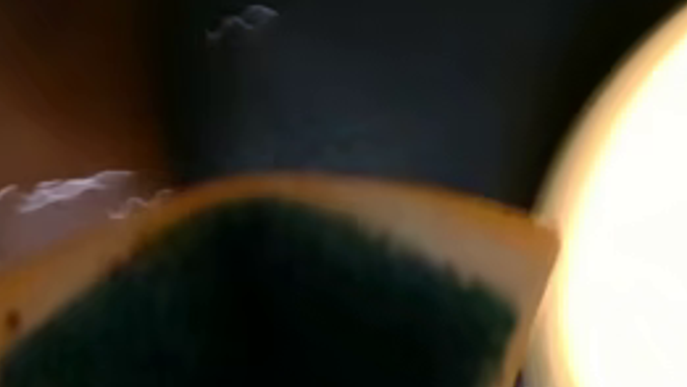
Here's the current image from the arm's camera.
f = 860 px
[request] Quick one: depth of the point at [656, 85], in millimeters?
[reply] 238 mm
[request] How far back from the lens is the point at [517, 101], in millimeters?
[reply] 239 mm
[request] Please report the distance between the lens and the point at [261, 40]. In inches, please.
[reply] 9 in
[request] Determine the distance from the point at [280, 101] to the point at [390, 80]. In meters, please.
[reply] 0.03 m
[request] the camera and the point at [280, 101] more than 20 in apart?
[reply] no
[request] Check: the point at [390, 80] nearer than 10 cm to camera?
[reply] no
